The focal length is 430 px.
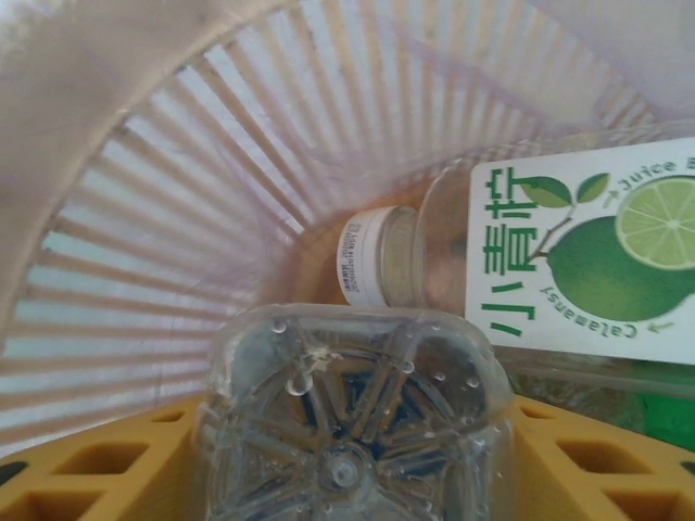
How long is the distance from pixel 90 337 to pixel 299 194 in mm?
64

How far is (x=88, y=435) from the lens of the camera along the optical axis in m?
0.073

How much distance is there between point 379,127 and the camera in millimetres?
107

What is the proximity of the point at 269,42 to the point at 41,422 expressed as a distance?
0.078 metres

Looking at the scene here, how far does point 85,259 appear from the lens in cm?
7.7

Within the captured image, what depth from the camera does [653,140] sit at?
4.01 inches

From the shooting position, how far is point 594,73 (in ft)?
0.302

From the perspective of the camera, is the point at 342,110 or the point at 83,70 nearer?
the point at 83,70

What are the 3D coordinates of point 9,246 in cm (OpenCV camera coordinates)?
(-5.1, -0.2, 6.4)

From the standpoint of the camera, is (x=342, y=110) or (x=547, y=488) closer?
(x=547, y=488)

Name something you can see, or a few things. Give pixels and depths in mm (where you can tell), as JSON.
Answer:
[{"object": "clear bottle", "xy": [348, 402]}, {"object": "pink liner", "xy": [119, 76], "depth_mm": 65}, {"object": "lime bottle", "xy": [576, 255]}]

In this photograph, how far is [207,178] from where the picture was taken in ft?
0.309

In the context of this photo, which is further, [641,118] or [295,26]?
[641,118]

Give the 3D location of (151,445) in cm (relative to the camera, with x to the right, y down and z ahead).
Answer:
(-3.2, 3.0, 6.9)

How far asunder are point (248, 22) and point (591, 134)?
8.8cm

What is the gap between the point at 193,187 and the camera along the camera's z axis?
0.305 feet

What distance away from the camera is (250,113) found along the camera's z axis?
0.087 meters
